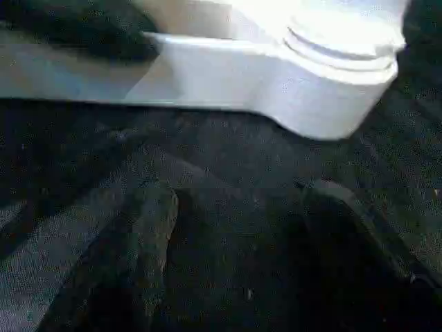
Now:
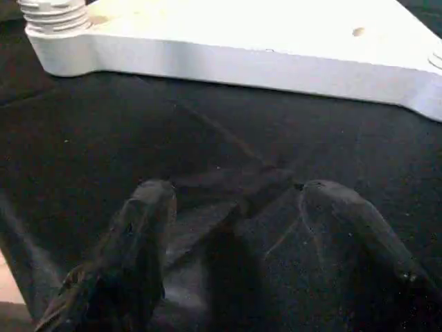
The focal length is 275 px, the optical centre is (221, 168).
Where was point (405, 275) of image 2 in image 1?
on the gripper
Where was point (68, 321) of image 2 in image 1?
on the gripper
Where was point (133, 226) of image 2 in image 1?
on the gripper
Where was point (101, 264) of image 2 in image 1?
on the gripper
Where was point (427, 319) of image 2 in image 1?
on the gripper
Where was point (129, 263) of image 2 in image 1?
on the gripper
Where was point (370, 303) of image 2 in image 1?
on the gripper
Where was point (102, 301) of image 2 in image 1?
on the gripper
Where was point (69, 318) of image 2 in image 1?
on the gripper
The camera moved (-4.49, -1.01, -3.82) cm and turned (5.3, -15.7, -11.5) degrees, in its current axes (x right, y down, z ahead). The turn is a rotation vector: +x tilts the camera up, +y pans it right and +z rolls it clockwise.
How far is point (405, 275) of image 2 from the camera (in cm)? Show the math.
Same point in image 1: it moves with the camera, so can't triangulate
Depth ≈ 6.0 cm
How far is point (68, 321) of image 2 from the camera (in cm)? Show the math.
Same point in image 1: it moves with the camera, so can't triangulate
Depth ≈ 5.2 cm
